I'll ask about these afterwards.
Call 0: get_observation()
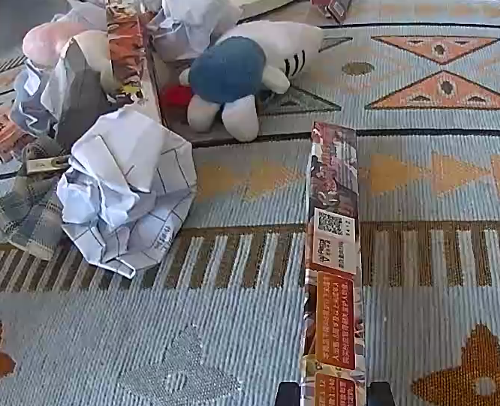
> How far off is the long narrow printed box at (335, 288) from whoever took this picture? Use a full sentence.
The camera is separated from the long narrow printed box at (335, 288) by 12.6 centimeters.
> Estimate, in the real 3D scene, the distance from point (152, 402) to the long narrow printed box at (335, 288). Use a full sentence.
The long narrow printed box at (335, 288) lies at a distance from point (152, 402) of about 7.3 centimeters.
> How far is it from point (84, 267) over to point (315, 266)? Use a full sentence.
Between point (84, 267) and point (315, 266), the distance is 11.2 centimeters.
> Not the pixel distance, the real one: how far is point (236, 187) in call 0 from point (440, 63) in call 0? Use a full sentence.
The estimated distance from point (440, 63) in call 0 to point (236, 187) in call 0 is 14.5 centimeters.
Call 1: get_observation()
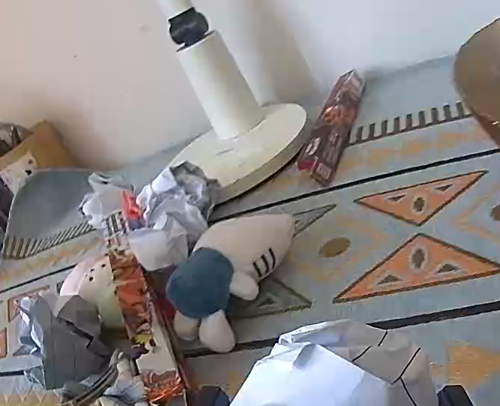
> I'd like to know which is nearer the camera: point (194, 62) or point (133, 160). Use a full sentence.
Of point (194, 62) and point (133, 160), the shallower in depth is point (194, 62).
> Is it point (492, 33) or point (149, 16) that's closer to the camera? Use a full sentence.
For point (492, 33) versus point (149, 16), closer to the camera is point (492, 33).
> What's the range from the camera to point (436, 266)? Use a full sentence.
Along the camera's viewing axis, point (436, 266) is 21.1 centimeters out.
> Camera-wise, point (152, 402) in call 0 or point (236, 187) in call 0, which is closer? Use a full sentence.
Measured from the camera, the closer of point (152, 402) in call 0 and point (236, 187) in call 0 is point (152, 402) in call 0.
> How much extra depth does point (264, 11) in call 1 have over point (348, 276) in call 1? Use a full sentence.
The range offset of point (264, 11) in call 1 beyond point (348, 276) in call 1 is 20.5 centimeters.
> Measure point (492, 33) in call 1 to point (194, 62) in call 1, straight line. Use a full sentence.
Measured in 3D, the distance from point (492, 33) in call 1 to point (194, 62) in call 1 is 25.3 centimeters.
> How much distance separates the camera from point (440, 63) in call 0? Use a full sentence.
The camera sees point (440, 63) in call 0 at a depth of 24.8 centimeters.
